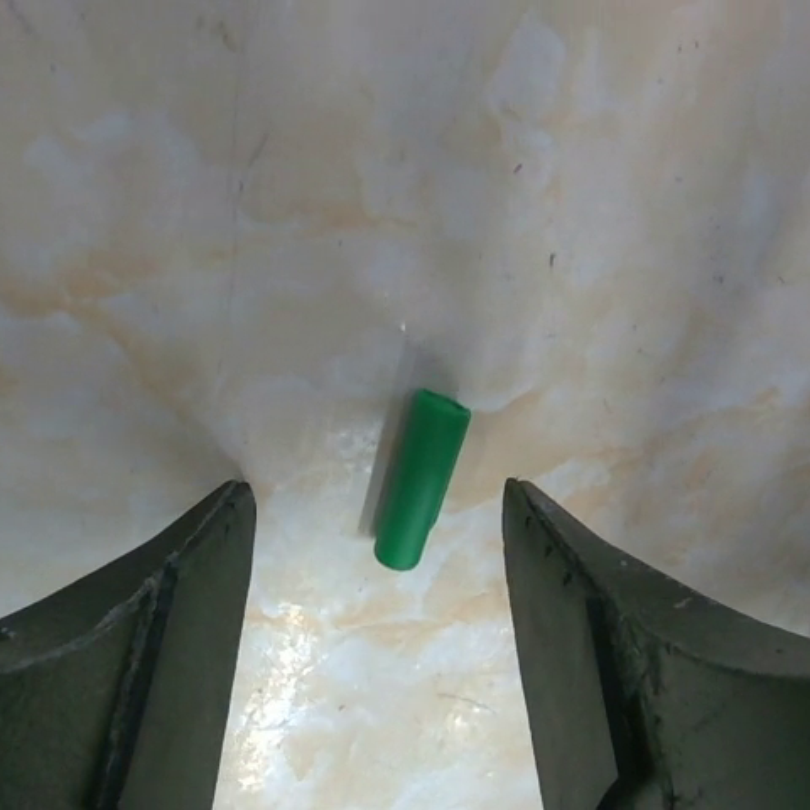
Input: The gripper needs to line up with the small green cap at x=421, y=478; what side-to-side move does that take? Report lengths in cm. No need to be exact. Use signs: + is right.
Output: +1
